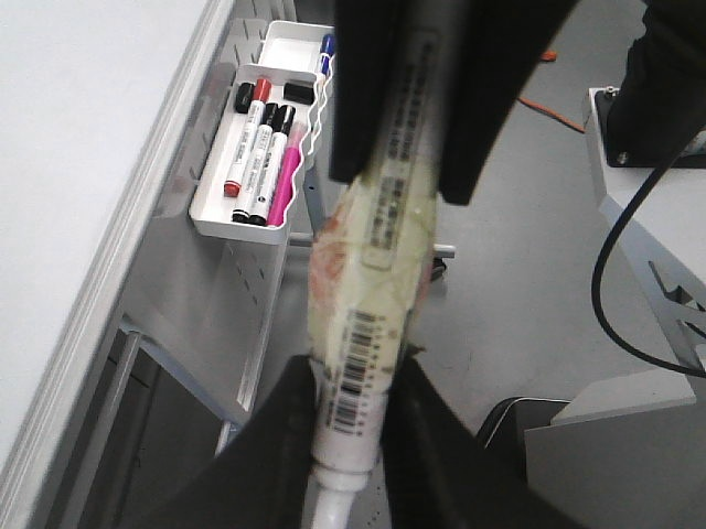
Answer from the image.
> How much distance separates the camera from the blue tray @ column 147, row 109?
This image doesn't seem to have a blue tray in it.
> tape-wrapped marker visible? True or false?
true
